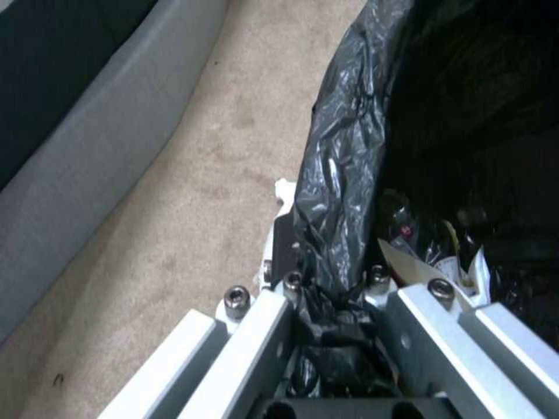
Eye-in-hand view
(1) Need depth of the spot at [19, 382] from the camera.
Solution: about 48.2 centimeters
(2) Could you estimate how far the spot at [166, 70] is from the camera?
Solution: about 64.3 centimeters
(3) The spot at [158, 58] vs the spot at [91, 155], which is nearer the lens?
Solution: the spot at [91, 155]
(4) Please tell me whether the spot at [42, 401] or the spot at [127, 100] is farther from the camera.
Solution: the spot at [127, 100]
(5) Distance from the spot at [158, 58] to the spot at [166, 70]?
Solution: about 3.2 centimeters
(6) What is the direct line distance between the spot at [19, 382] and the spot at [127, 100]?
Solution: about 41.1 centimeters
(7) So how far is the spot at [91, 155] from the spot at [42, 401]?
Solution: about 31.7 centimeters
